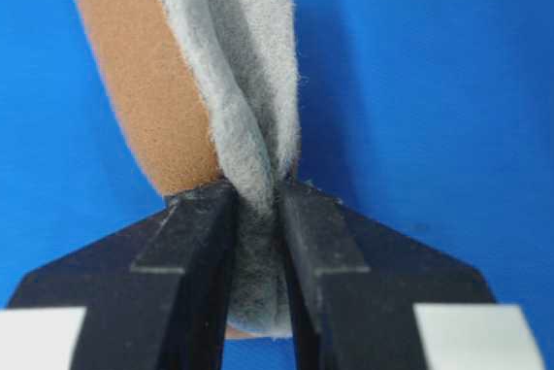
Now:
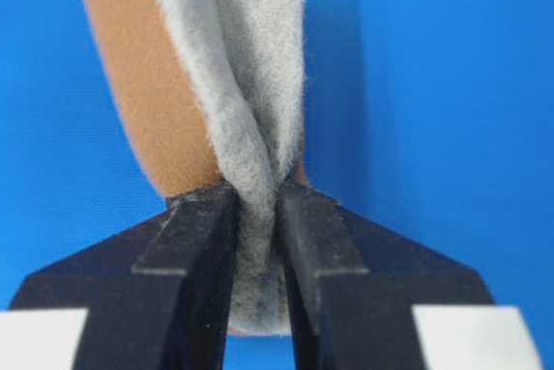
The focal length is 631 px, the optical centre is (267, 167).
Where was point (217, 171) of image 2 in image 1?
moved
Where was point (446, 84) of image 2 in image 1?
[66, 88]
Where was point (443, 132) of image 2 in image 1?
[67, 137]
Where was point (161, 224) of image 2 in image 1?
on the gripper
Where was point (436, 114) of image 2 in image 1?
[57, 120]
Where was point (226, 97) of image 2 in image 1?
moved
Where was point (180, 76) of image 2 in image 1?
moved
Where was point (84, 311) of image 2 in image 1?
on the gripper
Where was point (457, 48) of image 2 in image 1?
[75, 51]
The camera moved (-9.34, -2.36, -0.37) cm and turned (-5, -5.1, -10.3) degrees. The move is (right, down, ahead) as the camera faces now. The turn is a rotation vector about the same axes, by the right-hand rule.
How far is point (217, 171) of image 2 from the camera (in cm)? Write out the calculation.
Same point in image 1: it moved, so can't triangulate
Depth by eye ≈ 15.6 cm
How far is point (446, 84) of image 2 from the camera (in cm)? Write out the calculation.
Same point in image 1: (66, 88)
Lens distortion: small
With the camera's turn undone = (66, 88) rotated by (5, 5.1, 10.3) degrees = (145, 4)
Shift in x = 145 − 446 = -301 px
Pixels from centre = 145 − 267 = -122 px
Depth = (focal length × move right − pixels from centre × move ahead) / shift = (631 × (-9.34) − (-122) × (-0.37)) / (-301) = (-5893.54 − 45.14) / (-301) = -5938.68 / (-301) = 19.7 cm
